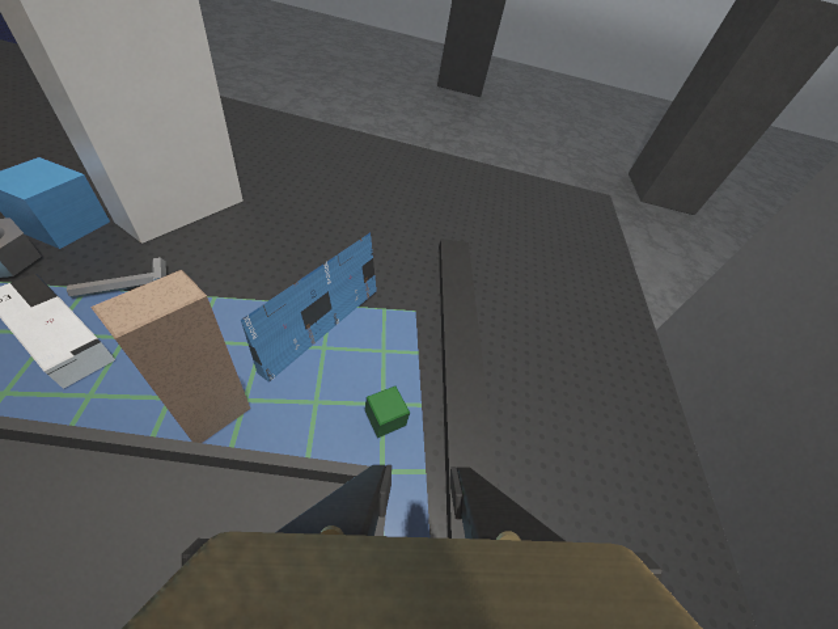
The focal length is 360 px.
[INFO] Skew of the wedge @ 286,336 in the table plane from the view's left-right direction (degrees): 57
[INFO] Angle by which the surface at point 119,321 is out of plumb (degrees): 90
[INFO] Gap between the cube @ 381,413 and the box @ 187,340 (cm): 6.6
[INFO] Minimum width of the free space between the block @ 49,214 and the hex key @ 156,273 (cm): 5.5
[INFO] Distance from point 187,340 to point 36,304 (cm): 14.7
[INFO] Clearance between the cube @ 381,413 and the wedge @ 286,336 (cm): 5.9
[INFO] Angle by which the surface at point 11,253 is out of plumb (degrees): 0
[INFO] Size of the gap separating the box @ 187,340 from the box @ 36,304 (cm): 6.2
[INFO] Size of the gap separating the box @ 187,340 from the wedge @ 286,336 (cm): 1.6
